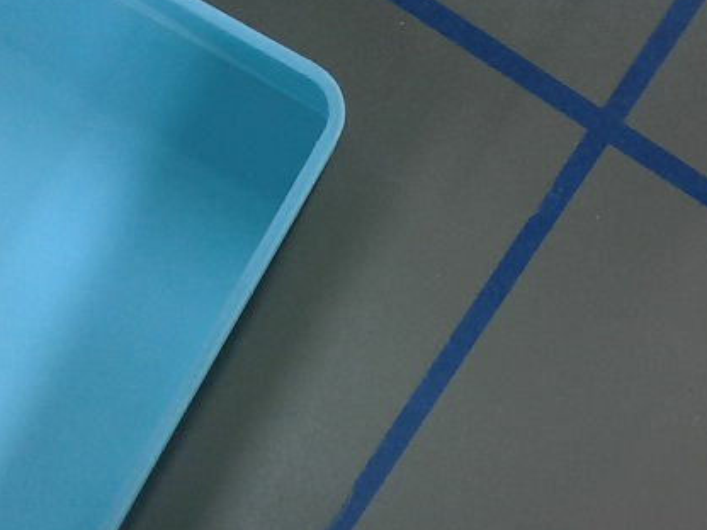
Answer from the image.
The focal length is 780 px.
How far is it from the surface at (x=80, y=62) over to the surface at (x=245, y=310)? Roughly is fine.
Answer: Just about 121 millimeters.
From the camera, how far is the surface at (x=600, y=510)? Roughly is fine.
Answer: Depth: 331 millimeters.
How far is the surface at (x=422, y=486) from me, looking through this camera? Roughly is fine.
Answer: Estimated at 335 millimeters.
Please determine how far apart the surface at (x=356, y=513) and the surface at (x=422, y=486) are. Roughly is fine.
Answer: 30 millimeters or so.
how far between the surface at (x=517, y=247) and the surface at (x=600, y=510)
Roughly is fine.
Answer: My estimate is 116 millimeters.
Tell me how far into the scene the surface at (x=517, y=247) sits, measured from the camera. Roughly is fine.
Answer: Around 321 millimeters.
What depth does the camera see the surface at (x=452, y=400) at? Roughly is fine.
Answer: 330 millimeters from the camera.
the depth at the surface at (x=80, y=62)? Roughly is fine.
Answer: The depth is 321 millimeters.
